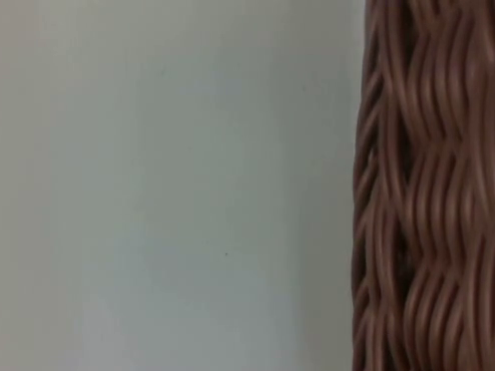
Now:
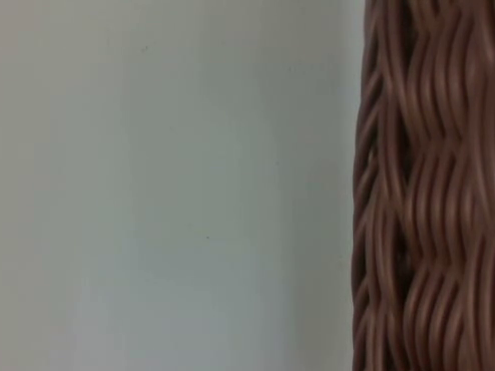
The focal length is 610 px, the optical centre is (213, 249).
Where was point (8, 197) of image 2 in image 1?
[30, 218]
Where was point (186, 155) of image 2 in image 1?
[202, 172]
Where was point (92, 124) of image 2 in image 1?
[111, 144]
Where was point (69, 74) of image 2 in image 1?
[88, 96]
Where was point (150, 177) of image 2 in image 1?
[167, 194]
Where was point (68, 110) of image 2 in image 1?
[87, 131]
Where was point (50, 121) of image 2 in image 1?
[70, 142]
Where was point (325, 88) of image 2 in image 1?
[340, 103]
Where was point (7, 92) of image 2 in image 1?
[28, 115]
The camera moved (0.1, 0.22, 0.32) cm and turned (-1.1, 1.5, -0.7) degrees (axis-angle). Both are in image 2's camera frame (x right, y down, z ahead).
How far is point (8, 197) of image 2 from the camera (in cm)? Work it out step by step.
In image 1: (30, 218)
Lens distortion: small
With the camera's turn undone = (30, 218) rotated by (1.1, -1.5, 0.7) degrees = (13, 204)
Shift in y = 204 - 197 = 7 px, too small to triangulate
Estimated depth ≈ 26.1 cm
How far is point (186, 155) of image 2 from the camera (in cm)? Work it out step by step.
In image 1: (202, 172)
Lens distortion: small
With the camera's turn undone = (202, 172) rotated by (1.1, -1.5, 0.7) degrees = (187, 160)
Shift in y = 160 - 155 = 5 px, too small to triangulate
Estimated depth ≈ 29.7 cm
